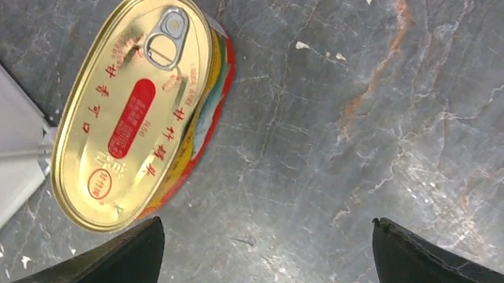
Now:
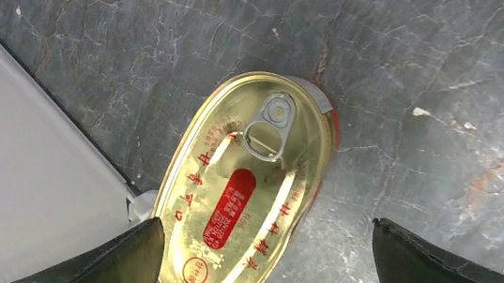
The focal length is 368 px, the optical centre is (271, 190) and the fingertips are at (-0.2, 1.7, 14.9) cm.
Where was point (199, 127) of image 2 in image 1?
[106, 41]
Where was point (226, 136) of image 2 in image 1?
[130, 49]
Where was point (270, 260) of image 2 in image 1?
[168, 165]
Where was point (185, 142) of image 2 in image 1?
[93, 55]
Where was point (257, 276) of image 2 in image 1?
[155, 182]
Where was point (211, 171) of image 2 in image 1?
[117, 83]
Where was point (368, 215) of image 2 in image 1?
[262, 140]
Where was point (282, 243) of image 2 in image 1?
[178, 147]
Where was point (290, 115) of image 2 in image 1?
[184, 27]
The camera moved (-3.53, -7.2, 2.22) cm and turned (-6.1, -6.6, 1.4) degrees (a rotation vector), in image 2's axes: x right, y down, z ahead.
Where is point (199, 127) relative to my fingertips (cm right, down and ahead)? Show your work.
In image 1: (106, 41)
Lens distortion: small
Without the rotation = (106, 41) rotated by (6.1, 6.6, -1.4) degrees = (144, 5)
Parallax in y = 5 − 127 = -122 px
Pixels from centre = 5 − 190 = -185 px
Depth = (focal length × move down − pixels from centre × move ahead) ÷ parallax = (368 × (-7.2) − (-185) × 2.22) ÷ (-122) = (-2649.6 − (-410.7)) ÷ (-122) = -2238.9 ÷ (-122) = 18.4 cm
Right of the camera = (x − centre x) × depth ÷ focal length = (199 − 271) × 18.4 ÷ 368 = -3.6 cm
Down from the camera = (y − centre y) × depth ÷ focal length = (127 − 190) × 18.4 ÷ 368 = -3.1 cm
Offset = (right, down, depth) − fingertips = (-3.6, -3.1, 18.4) − (-0.2, 1.7, 14.9) = (-3.4, -4.8, 3.5) cm
Between the fingers? no
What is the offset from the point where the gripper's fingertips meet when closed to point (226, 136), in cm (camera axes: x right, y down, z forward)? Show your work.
In image 1: (130, 49)
Lens distortion: small
Without the rotation = (130, 49) rotated by (6.1, 6.6, -1.4) degrees = (168, 11)
Parallax in y = 11 − 136 = -125 px
Pixels from centre = 11 − 190 = -179 px
Depth = (focal length × move down − pixels from centre × move ahead) ÷ parallax = (368 × (-7.2) − (-179) × 2.22) ÷ (-125) = (-2649.6 − (-397.38)) ÷ (-125) = -2252.22 ÷ (-125) = 18.0 cm
Right of the camera = (x − centre x) × depth ÷ focal length = (226 − 271) × 18.0 ÷ 368 = -2.2 cm
Down from the camera = (y − centre y) × depth ÷ focal length = (136 − 190) × 18.0 ÷ 368 = -2.6 cm
Offset = (right, down, depth) − fingertips = (-2.2, -2.6, 18.0) − (-0.2, 1.7, 14.9) = (-2.0, -4.3, 3.1) cm
Between the fingers? no
